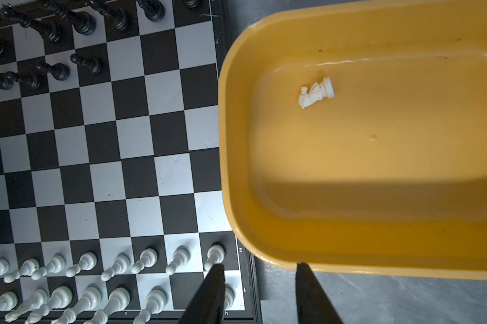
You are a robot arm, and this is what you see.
Q: In order to align with the white knight at x=315, y=92, should the arm translate left or right?
A: Right.
Q: In order to align with the yellow tray at x=234, y=126, should the arm translate left or right?
A: Left.
Q: Going by the picture from the wrist, should the gripper shift up or shift down to point at the white knight at x=315, y=92?
A: Up.
Q: Self-check: in my camera frame, up or down to aim at the yellow tray at x=234, y=126?
A: Up.
